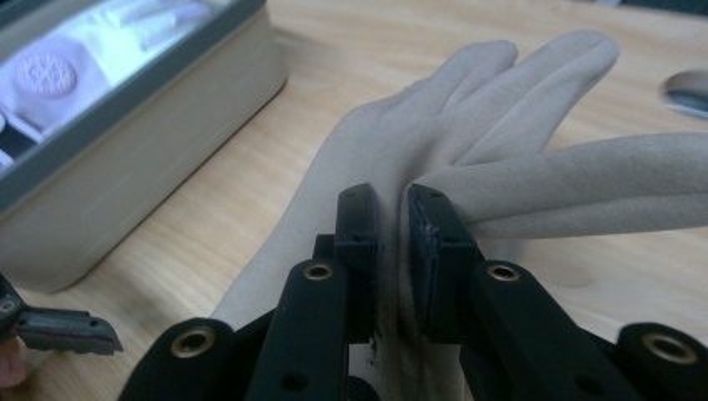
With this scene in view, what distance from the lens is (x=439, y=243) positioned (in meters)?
0.075

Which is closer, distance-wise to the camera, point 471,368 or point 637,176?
point 471,368

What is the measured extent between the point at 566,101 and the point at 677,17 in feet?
0.738

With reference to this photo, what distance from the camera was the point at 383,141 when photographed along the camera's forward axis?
0.176 meters

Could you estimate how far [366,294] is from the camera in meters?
0.078

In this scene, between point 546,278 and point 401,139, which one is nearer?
point 401,139

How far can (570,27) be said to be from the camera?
0.301 metres

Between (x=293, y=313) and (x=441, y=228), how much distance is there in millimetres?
37

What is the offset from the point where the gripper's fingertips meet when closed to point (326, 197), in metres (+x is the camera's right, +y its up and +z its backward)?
(-0.022, 0.008, -0.063)

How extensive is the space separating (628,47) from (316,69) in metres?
0.250

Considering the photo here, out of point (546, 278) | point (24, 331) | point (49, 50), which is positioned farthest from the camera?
point (49, 50)

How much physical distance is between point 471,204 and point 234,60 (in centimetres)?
21.0

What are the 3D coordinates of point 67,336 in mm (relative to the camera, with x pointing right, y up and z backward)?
(-128, -61, -161)

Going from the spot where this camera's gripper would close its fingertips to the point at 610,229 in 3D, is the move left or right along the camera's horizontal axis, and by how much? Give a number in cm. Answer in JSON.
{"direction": "right", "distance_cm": 6.6}

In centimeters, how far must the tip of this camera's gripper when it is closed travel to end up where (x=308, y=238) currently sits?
6.8

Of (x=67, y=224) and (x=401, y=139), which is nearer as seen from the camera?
(x=401, y=139)

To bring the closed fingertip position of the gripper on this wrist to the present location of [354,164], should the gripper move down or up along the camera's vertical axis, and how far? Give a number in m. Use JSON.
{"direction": "up", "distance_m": 0.023}

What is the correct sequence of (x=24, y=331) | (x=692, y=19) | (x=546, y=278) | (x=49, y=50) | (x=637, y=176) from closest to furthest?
1. (x=637, y=176)
2. (x=24, y=331)
3. (x=546, y=278)
4. (x=49, y=50)
5. (x=692, y=19)

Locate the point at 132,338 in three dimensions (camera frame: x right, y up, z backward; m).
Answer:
(-0.131, -0.082, -0.213)

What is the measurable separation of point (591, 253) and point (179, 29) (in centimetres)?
32.0

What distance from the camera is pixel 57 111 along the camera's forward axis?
0.775 ft

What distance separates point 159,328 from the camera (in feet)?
0.702

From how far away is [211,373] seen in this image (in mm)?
52

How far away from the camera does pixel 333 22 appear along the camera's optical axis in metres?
0.358

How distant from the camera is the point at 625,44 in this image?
28.1 centimetres

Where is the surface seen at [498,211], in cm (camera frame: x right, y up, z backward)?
(4.6, -0.4, -11.4)

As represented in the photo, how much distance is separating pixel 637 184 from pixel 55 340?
0.231 meters
